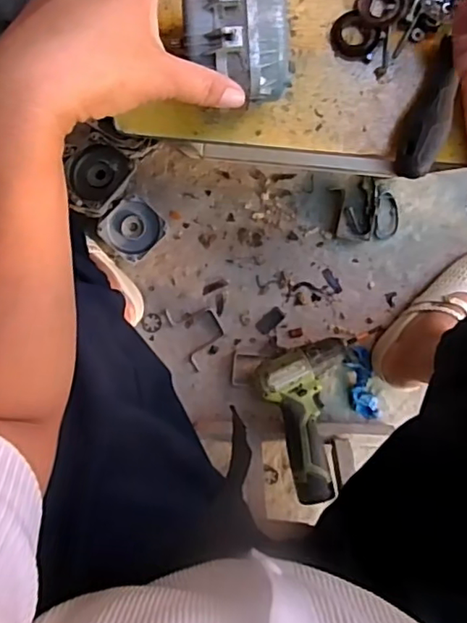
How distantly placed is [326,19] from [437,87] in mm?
92

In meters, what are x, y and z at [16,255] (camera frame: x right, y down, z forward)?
(-0.108, -0.029, 0.273)

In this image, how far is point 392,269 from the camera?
33.50 inches

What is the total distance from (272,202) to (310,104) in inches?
17.28

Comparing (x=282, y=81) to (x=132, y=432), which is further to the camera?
(x=132, y=432)

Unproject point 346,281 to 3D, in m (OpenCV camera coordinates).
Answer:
(0.168, -0.050, 0.853)

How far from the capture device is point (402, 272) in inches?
33.43

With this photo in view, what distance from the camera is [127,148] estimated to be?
2.364ft

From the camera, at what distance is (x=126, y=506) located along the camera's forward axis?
1.456ft

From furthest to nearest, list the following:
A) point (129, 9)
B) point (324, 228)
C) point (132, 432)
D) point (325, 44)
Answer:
1. point (324, 228)
2. point (132, 432)
3. point (325, 44)
4. point (129, 9)

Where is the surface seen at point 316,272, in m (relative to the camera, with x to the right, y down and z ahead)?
(0.122, -0.064, 0.848)

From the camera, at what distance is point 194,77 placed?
283 millimetres

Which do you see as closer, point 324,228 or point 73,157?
point 73,157

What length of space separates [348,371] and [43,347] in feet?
2.06

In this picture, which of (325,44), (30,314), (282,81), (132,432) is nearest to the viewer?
(30,314)

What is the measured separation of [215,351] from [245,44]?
0.60m

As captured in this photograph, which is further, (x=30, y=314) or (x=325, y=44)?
(x=325, y=44)

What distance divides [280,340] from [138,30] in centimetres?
64.7

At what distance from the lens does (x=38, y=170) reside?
251mm

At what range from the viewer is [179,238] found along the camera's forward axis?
2.768ft

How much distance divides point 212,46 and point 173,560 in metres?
0.39

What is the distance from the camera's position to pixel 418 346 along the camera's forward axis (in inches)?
30.50

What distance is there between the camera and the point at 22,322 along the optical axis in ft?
0.97
